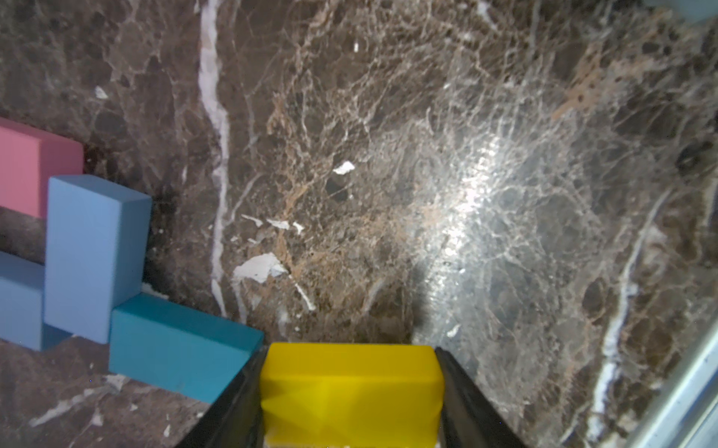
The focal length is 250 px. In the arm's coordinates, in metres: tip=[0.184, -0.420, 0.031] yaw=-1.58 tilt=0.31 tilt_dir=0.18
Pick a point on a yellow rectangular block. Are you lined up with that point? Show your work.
Yellow rectangular block: at (352, 387)
Spot straight below the gripper: (351, 364)
Gap right in the picture ≈ 0.001 m
Gap up in the picture ≈ 0.004 m
Picture right, in the arm's axes = (cos(yaw), sin(yaw)) = (cos(-1.58), sin(-1.58)) = (-0.009, -1.000)
Picture up, in the arm's axes = (-sin(yaw), cos(yaw)) = (1.000, -0.009)
Move = gap right * picture right + gap up * picture up = 0.001 * (-0.009, -1.000) + 0.004 * (1.000, -0.009) = (0.004, -0.001) m
New position = tip + move = (0.184, -0.420) + (0.004, -0.001) = (0.188, -0.421) m
Distance to move = sqrt(0.004^2 + (-0.001)^2) = 0.004 m
Lined up (within 0.02 m)? 0.004 < 0.02, so yes
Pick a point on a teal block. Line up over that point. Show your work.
Teal block: at (178, 349)
Spot straight below the gripper: (351, 364)
Gap right in the picture ≈ -0.072 m
Gap up in the picture ≈ 0.001 m
Picture right, in the arm's axes = (cos(yaw), sin(yaw)) = (cos(-1.58), sin(-1.58)) = (-0.009, -1.000)
Picture up, in the arm's axes = (-sin(yaw), cos(yaw)) = (1.000, -0.009)
Move = gap right * picture right + gap up * picture up = -0.072 * (-0.009, -1.000) + 0.001 * (1.000, -0.009) = (0.002, 0.072) m
New position = tip + move = (0.184, -0.420) + (0.002, 0.072) = (0.186, -0.348) m
Distance to move = sqrt(0.002^2 + 0.072^2) = 0.072 m
Already lined up (within 0.02 m)? 0.072 >= 0.02, so no
